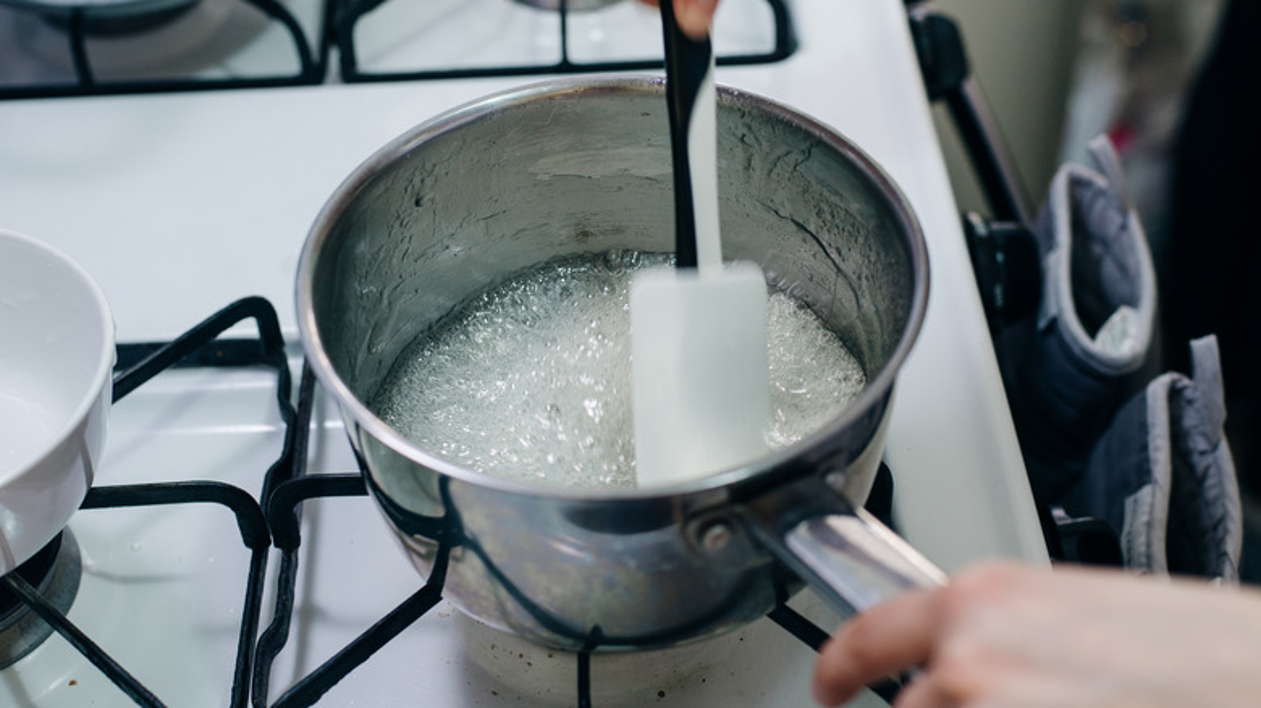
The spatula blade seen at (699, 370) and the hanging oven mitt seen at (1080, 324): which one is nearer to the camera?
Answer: spatula blade
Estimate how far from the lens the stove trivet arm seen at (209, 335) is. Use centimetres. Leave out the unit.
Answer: 56
